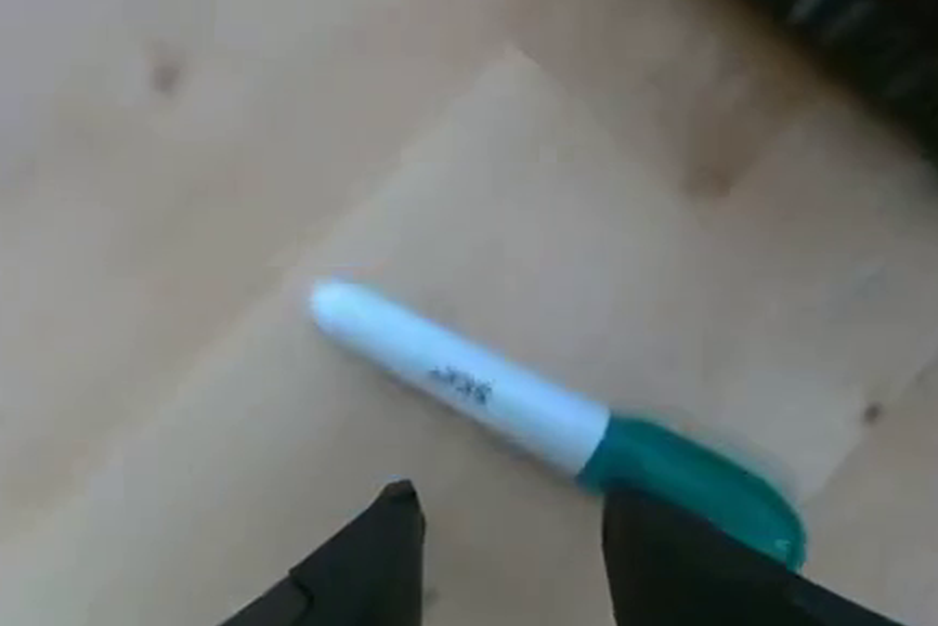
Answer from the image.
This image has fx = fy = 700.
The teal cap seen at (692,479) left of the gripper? no
